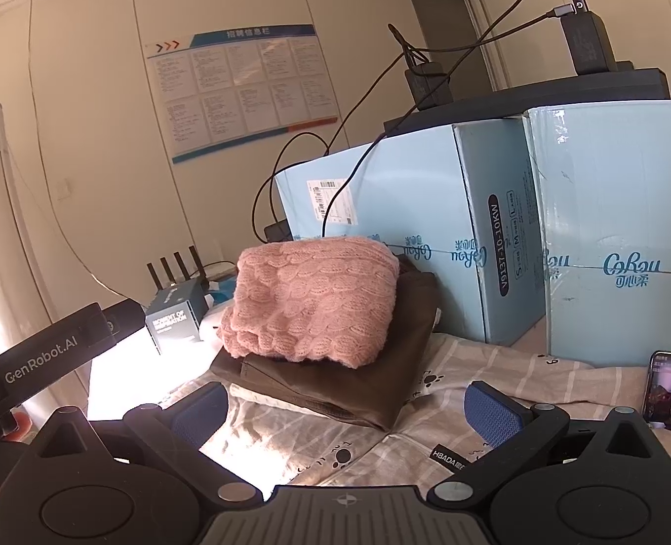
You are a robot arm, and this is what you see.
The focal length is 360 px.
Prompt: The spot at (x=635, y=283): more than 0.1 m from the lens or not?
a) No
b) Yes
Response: b

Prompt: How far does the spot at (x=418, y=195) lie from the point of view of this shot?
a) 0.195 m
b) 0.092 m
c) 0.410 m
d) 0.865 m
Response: c

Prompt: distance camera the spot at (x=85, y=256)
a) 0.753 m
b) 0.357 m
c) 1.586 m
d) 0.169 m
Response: c

